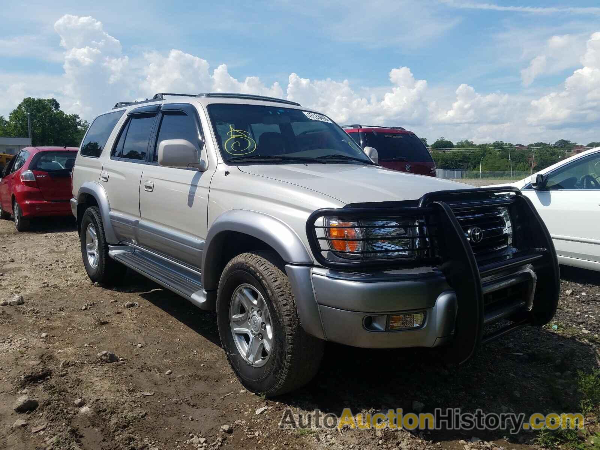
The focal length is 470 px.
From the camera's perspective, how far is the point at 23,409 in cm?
282

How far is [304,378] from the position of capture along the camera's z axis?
2818mm

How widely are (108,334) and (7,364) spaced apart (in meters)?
0.80

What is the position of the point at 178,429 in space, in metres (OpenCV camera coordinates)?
(-0.70, 1.17, 2.70)

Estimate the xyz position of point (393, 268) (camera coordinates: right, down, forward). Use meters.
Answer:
(0.50, 0.24, 2.55)

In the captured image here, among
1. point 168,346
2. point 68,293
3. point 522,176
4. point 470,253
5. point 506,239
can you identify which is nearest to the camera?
point 470,253

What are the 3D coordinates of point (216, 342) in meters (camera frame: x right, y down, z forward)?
(-0.69, 0.98, 3.93)

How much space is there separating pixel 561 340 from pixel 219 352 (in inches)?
112

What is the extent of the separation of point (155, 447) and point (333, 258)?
1390mm

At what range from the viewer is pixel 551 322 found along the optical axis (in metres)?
4.37

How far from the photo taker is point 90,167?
5.53 m

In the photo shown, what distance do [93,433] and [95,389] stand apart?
51cm

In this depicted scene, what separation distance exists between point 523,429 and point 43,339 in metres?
3.62

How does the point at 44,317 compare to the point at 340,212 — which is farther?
the point at 44,317

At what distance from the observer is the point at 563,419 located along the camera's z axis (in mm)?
2770

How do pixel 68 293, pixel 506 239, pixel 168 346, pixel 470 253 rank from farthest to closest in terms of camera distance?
1. pixel 68 293
2. pixel 168 346
3. pixel 506 239
4. pixel 470 253

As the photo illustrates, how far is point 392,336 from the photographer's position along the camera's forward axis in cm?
251

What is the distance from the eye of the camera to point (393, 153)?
8766 mm

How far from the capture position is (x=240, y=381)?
3172 mm

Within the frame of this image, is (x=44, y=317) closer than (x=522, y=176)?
Yes

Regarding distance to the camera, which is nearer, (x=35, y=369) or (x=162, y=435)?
(x=162, y=435)

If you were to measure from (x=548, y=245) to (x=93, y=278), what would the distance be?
4.68 m

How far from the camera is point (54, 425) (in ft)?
8.84
